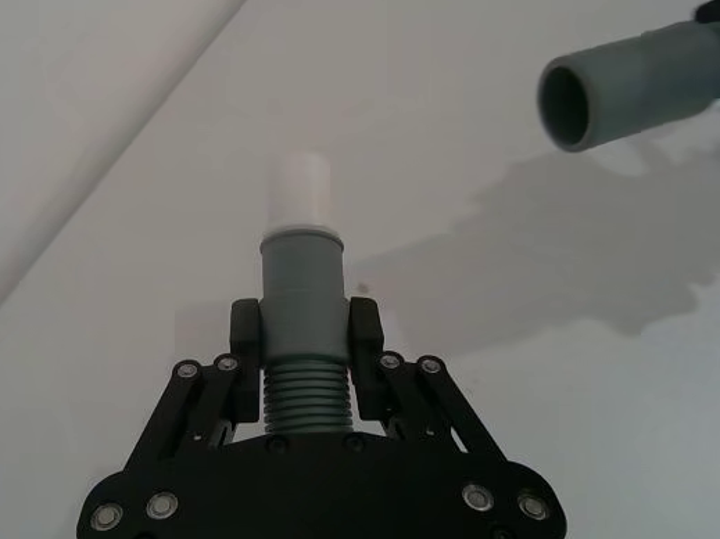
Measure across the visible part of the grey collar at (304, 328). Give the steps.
Physical size ≈ 2.2 cm
Endpoints: (264, 330), (347, 327)
Size in the image = √((347 - 264)² + (330 - 327)²) = 83 px
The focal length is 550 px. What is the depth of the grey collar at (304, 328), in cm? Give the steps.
Distance from the camera = focal length × physical size / size in the image = 550 × 2.2 / 83 = 14.6 cm
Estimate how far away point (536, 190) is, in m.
0.283
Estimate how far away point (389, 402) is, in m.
0.137
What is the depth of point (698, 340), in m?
0.233
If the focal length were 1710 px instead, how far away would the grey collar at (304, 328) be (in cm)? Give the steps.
Distance from the camera = focal length × physical size / size in the image = 1710 × 2.2 / 83 = 45.3 cm
